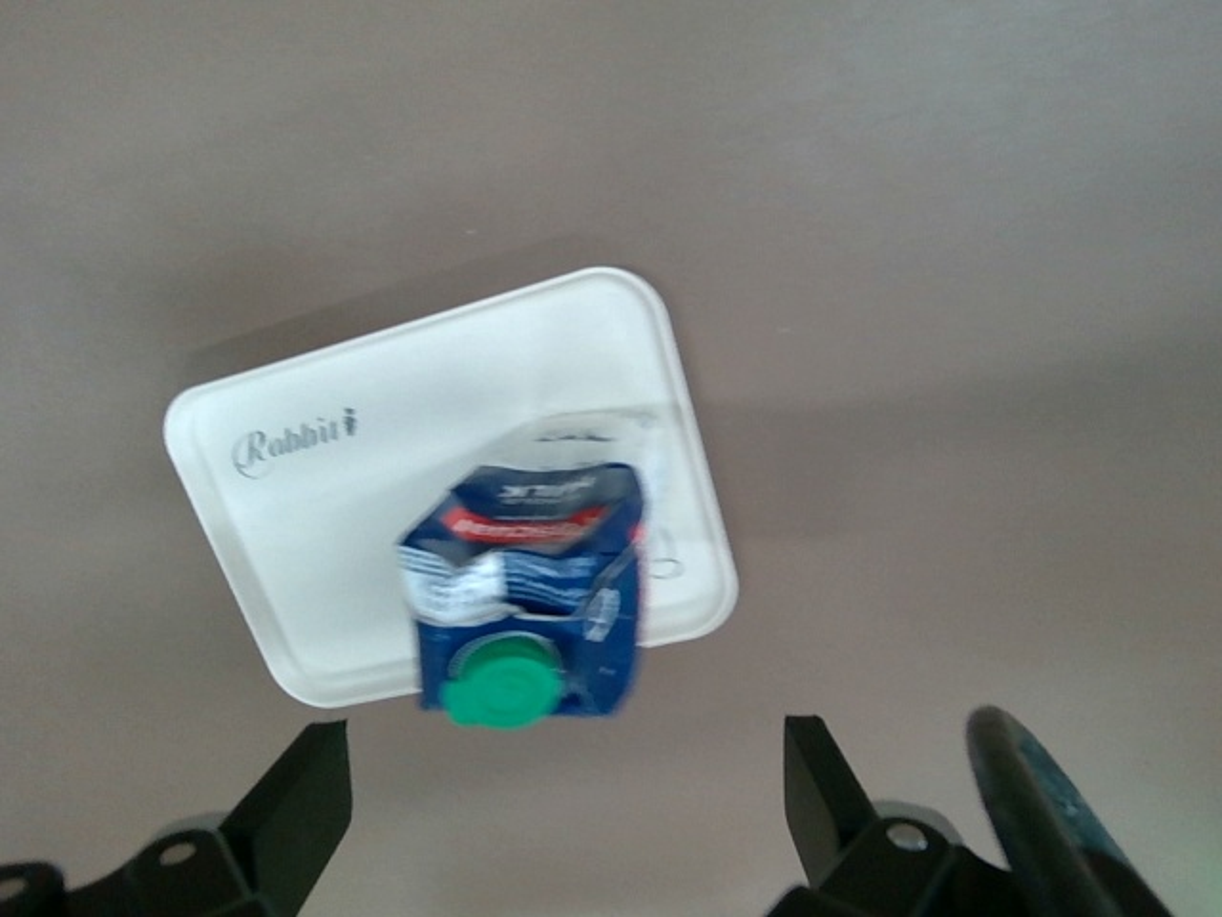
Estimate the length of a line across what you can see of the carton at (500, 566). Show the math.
Real span ≈ 9.1 cm
Edge pixels: (400, 560), (644, 576)
Span in pixels = sqrt((644 - 400)^2 + (576 - 560)^2) = 245 px
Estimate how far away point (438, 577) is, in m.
0.250
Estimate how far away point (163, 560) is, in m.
0.466
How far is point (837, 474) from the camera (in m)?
0.408
